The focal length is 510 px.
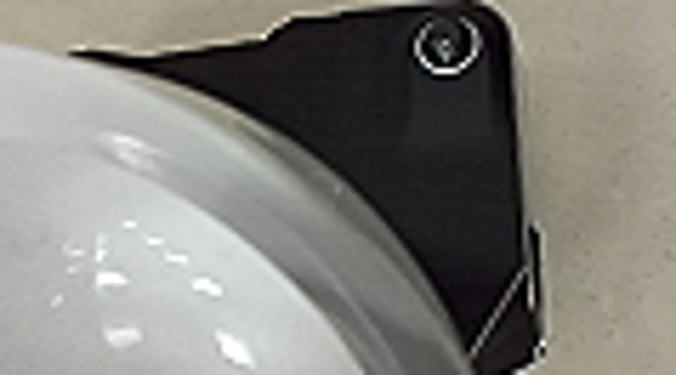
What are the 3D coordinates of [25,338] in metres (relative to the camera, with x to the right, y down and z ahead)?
(-0.101, 0.049, 0.162)

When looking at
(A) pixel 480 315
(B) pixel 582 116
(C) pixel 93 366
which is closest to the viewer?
(C) pixel 93 366

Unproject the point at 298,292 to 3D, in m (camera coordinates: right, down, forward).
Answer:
(-0.012, 0.033, 0.158)

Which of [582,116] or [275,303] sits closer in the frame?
[275,303]

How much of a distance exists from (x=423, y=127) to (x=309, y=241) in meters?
0.32

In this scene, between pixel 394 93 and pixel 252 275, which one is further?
pixel 394 93

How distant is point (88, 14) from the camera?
86.3cm

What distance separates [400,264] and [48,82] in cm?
11.5

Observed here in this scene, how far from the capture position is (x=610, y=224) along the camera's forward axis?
56.9 cm

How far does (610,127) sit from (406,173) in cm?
28.4

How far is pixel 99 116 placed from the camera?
0.14m

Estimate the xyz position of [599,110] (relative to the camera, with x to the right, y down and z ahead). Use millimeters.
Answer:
(285, -84, 569)

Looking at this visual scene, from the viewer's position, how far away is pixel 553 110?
555 millimetres

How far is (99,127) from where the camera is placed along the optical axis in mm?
144

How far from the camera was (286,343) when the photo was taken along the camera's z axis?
0.17 metres

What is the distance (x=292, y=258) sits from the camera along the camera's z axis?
143mm

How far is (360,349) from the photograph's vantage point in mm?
143

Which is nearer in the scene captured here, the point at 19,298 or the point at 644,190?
the point at 19,298

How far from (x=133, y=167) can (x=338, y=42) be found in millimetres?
364

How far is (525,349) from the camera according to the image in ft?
1.59

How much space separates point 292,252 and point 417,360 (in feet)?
0.15

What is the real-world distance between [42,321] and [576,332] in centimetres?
54.3

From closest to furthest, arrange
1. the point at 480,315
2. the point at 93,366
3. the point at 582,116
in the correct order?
the point at 93,366, the point at 480,315, the point at 582,116
